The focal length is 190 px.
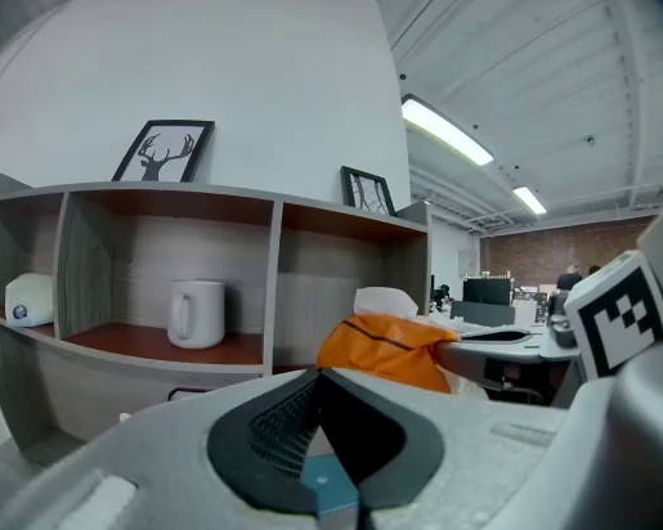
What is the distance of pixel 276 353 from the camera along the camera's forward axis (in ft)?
1.100

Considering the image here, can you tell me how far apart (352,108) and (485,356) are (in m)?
0.576

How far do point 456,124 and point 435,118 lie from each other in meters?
0.220

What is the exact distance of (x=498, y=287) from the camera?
5.685 feet

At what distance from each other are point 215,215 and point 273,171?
0.147 meters

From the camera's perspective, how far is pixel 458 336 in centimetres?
17.0

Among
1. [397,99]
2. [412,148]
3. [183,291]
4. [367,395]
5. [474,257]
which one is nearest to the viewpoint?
[367,395]

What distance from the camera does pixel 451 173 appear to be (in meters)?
2.511

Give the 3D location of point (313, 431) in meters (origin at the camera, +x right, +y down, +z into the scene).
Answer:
(-0.009, 0.095, 0.090)

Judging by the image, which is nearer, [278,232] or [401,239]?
[278,232]

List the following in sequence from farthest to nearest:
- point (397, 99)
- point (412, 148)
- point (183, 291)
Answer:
point (412, 148)
point (397, 99)
point (183, 291)

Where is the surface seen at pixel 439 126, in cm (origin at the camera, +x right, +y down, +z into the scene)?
(87.7, -111.7, 128.8)

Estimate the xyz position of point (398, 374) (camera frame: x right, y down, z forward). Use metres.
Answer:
(0.065, 0.104, 0.165)

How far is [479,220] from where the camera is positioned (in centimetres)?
385.1

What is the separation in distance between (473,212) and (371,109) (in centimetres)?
431.3

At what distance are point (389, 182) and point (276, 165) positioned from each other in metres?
0.270

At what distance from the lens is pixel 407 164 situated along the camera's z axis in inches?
19.11

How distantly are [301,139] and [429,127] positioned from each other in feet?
5.045

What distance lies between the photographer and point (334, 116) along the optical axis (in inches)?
16.24

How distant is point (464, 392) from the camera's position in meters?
0.144

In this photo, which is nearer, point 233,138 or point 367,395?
point 367,395

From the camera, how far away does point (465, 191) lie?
9.288ft

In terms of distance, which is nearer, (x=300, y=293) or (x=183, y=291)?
(x=183, y=291)
